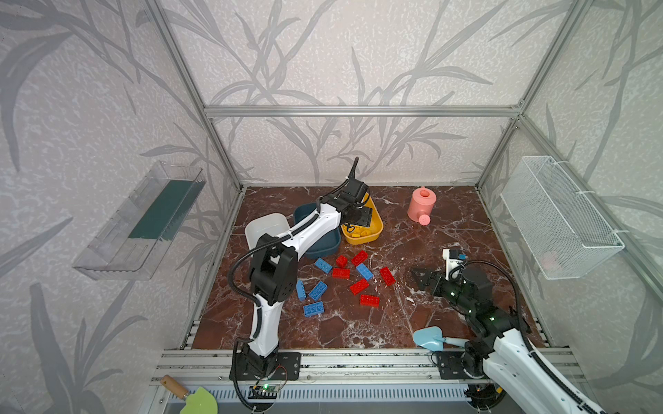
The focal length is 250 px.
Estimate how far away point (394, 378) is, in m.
0.739
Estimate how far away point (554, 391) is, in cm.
46.3
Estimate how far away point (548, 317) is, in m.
0.865
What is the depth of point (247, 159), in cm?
115.5
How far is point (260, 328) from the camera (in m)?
0.594
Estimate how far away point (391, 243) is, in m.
1.027
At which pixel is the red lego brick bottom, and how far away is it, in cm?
(371, 301), 85.9 cm
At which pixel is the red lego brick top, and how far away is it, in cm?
(357, 260), 95.2 cm
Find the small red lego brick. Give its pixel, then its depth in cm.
(341, 261), 93.5 cm
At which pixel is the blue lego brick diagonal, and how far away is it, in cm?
(318, 290), 88.3 cm
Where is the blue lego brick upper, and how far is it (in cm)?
(324, 265), 95.9 cm
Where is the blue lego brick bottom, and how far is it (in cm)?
(310, 310), 84.2 cm
